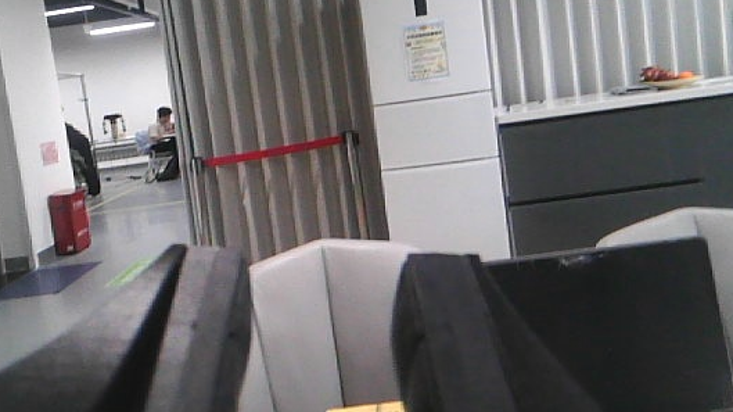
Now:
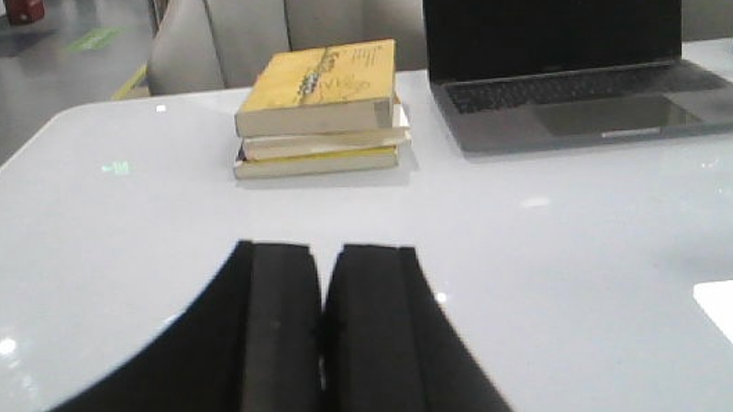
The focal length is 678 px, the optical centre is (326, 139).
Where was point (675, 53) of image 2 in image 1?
[730, 405]
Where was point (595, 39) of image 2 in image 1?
[647, 392]
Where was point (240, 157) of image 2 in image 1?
out of view
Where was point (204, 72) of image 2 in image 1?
[252, 390]
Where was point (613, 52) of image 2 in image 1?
[667, 404]
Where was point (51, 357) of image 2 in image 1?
out of view
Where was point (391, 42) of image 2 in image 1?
hidden
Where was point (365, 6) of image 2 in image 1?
hidden
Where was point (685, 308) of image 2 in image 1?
out of view
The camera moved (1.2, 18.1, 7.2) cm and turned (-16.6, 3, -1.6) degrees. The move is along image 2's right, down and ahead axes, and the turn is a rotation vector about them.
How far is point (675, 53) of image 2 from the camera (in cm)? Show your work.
In image 1: (730, 405)
Lens distortion: small
Corrected for the turn = (730, 405) rotated by (16.6, -3, 1.6) degrees = (654, 201)
Shift in y = 201 - 53 = 148 px
Pixels from centre = 201 - 139 = 62 px
Depth = (focal length * move down - pixels from centre * move ahead) / shift = (678 * 18.1 - 62 * 7.2) / 148 = (12271.8 - 446.4) / 148 = 11825.4 / 148 = 79.9 cm
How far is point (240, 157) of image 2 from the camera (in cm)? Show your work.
In image 1: out of view, so can't triangulate
Depth by eye ≈ 64.6 cm
